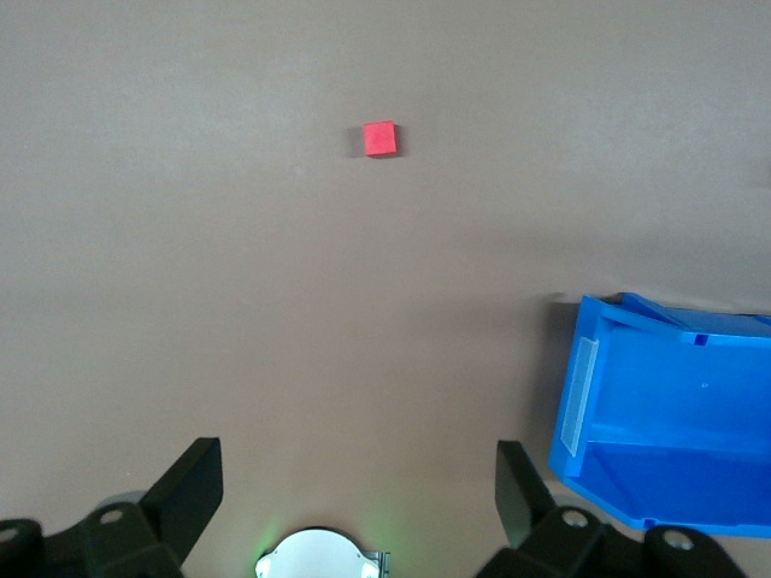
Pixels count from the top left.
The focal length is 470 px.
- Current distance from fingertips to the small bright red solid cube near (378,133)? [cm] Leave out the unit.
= 44.1
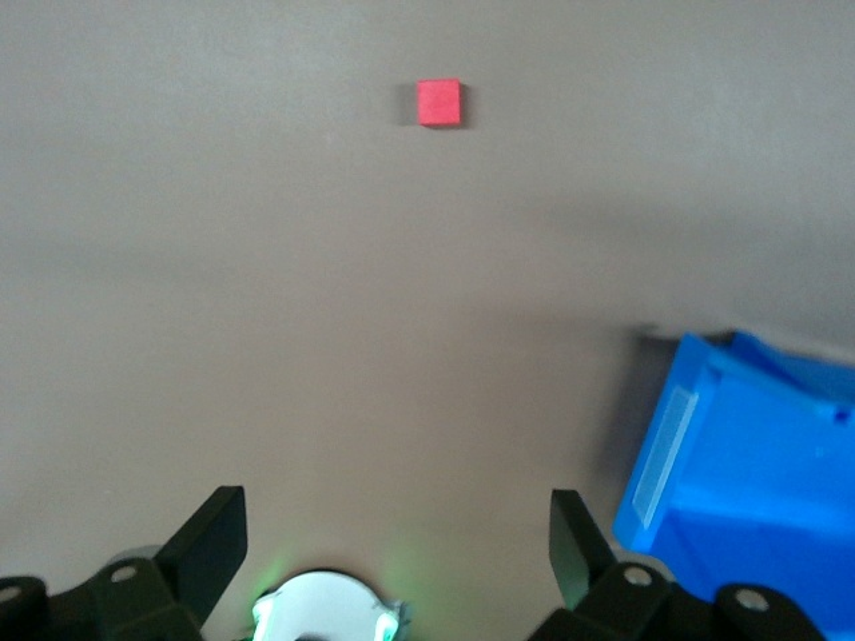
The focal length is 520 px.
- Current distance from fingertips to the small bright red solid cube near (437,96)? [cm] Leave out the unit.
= 36.5
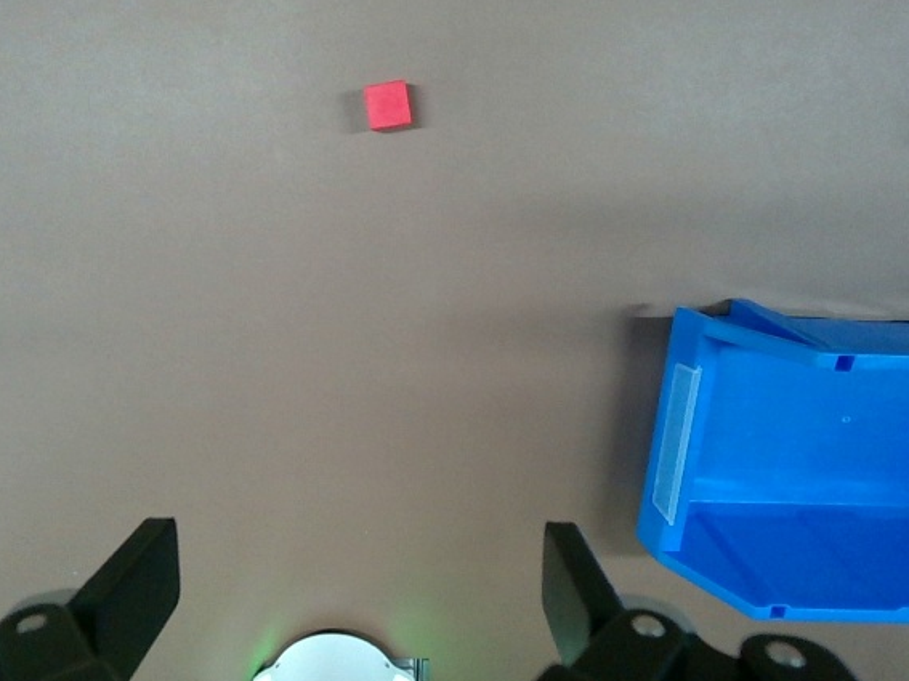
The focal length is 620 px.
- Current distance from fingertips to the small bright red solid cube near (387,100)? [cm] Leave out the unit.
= 42.6
